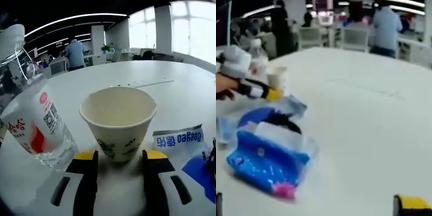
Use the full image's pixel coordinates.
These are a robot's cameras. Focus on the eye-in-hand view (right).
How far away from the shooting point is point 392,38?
90.66 inches

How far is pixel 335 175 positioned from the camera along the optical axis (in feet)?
0.759

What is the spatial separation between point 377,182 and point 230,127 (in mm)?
329

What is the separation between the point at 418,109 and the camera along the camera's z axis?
407 mm

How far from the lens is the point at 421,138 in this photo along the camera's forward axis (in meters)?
0.302

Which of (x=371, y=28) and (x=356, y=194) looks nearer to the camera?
(x=356, y=194)

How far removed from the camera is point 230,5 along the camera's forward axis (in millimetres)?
506

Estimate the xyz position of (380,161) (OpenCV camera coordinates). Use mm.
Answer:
(103, 92, 254)

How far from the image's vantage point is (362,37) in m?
2.395

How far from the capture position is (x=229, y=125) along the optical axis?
0.323 m

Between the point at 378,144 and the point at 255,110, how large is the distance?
12.01 inches

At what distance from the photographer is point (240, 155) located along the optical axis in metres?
0.225

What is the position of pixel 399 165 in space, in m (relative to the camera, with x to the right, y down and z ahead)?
(0.140, 0.098, 0.245)

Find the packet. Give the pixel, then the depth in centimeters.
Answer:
[233,123], 33.3 centimeters

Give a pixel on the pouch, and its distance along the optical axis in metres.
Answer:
(270, 155), 0.228 metres

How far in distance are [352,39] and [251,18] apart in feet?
12.271

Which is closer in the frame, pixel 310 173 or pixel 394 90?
pixel 310 173

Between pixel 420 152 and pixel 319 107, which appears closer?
pixel 420 152

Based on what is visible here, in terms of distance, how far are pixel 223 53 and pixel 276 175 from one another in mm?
295
